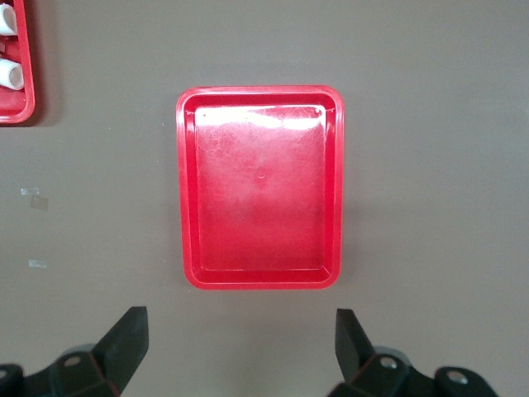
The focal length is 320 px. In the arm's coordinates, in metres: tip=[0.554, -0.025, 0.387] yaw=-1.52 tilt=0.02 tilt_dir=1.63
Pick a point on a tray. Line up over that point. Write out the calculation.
Tray: at (261, 148)
Spot straight below the gripper: (262, 208)
Offset right in the image ≈ 0.000 m
Offset up in the image ≈ 0.101 m
Image right, in the arm's axes = (cos(yaw), sin(yaw)) = (cos(-1.52), sin(-1.52)) = (0.051, -0.999)
Image up, in the arm's axes = (-sin(yaw), cos(yaw)) = (0.999, 0.051)
Move = offset right × image right + offset up × image up = 0.000 × (0.051, -0.999) + 0.101 × (0.999, 0.051) = (0.101, 0.005) m
Goal = tip + move = (0.554, -0.025) + (0.101, 0.005) = (0.655, -0.020) m
Distance to move = √(0.101² + 0.005²) = 0.101 m
Lined up already (within 0.02 m)? 0.101 ≥ 0.02, so no
